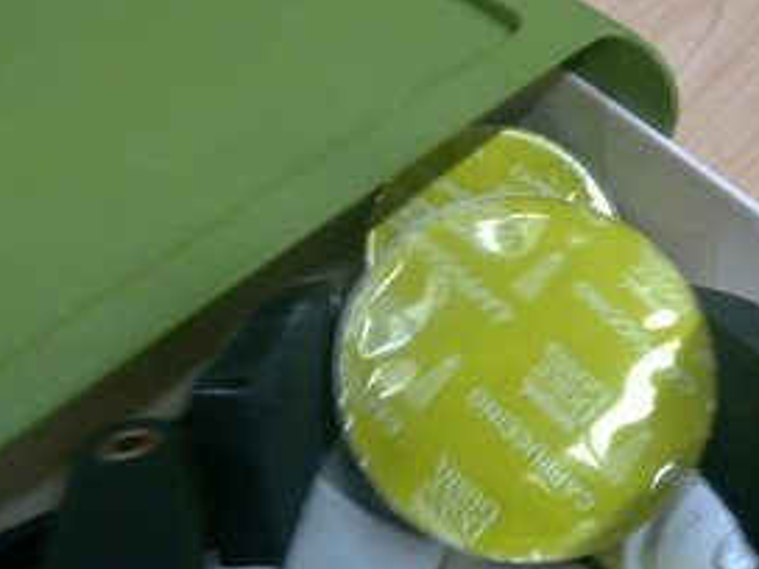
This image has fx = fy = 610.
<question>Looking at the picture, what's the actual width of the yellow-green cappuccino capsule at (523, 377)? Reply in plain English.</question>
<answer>My estimate is 5.1 centimetres.</answer>
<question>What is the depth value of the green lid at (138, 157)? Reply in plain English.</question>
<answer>The camera is 9.1 centimetres from the green lid at (138, 157).</answer>
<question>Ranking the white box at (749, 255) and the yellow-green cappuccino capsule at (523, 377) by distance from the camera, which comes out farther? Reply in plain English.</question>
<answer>Farther: the white box</answer>
